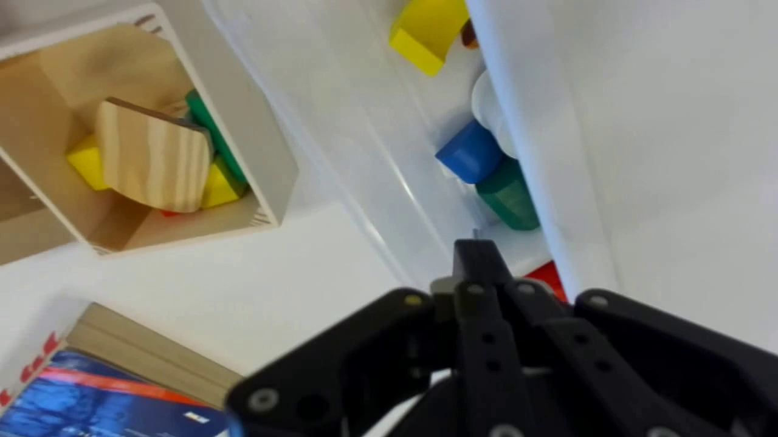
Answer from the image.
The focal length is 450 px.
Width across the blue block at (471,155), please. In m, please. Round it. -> 0.03 metres
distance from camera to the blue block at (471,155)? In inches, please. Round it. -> 11 inches
